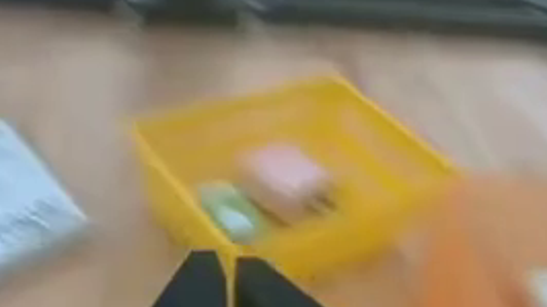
How far is the yellow basket at (290, 186) from where the picture was taken in millimeters?
about 388 millimetres

Is the point at (97, 301) or the point at (365, 112) the nearer one?
the point at (97, 301)

How far into the scene is the point at (116, 165), counting from the camera in millimeters?
about 419 millimetres

Judging from the image, how far is the point at (33, 240) from the yellow basket at (290, 186) in millimeters?
about 147 millimetres

Let me know the depth of the point at (342, 60). Use millimeters.
about 590 millimetres

Please report the distance between the lens and the point at (38, 258). Use millimeters.
about 339 millimetres

I'm wondering how far the point at (365, 112) is from the point at (116, 165). Use millimeters.
about 160 millimetres

Need the closer of the point at (33, 240) and the point at (62, 116) to the camera.
the point at (33, 240)

